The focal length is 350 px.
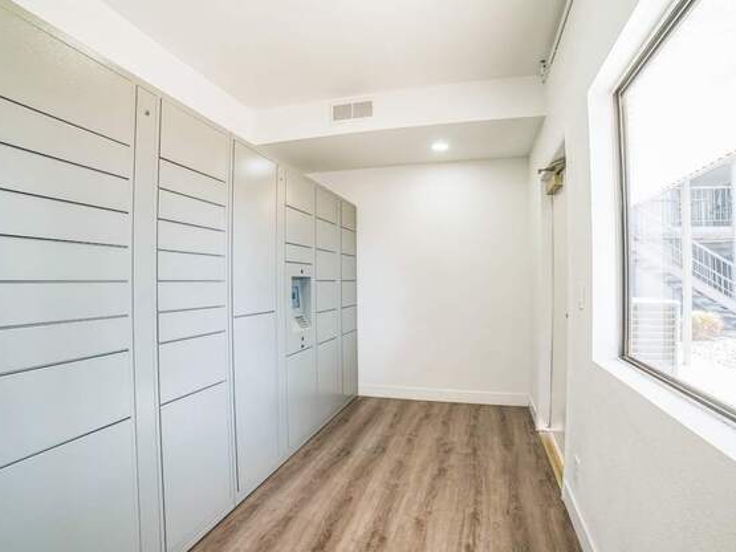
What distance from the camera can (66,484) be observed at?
1302mm

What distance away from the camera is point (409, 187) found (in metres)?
3.90

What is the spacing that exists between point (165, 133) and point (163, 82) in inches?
51.0

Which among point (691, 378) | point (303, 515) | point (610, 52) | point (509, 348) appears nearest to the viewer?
point (691, 378)

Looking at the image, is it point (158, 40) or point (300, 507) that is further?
point (158, 40)

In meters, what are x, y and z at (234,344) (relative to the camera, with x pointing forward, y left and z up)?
(2.10, 0.78, -0.40)

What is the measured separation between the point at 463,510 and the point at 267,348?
5.14ft

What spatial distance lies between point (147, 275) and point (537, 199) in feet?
9.58

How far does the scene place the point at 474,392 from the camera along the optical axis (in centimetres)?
367

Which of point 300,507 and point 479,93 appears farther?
point 479,93

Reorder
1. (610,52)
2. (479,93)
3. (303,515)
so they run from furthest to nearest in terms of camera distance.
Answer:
(479,93)
(303,515)
(610,52)

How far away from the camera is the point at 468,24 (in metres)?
2.21

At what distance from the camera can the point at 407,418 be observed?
10.9 ft

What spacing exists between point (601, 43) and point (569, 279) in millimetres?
1177

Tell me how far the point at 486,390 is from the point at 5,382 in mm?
3568

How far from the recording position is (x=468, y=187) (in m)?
3.71

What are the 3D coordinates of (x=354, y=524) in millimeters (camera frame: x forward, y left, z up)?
(1882, 64, -1349)

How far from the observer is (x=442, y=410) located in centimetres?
350

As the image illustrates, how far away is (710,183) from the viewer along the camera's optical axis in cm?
93

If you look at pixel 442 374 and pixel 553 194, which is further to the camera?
pixel 442 374

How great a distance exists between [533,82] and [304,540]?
11.3 feet

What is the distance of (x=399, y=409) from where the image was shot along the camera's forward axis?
3.58 m

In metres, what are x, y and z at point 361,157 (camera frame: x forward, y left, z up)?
(3.67, 0.06, 1.26)
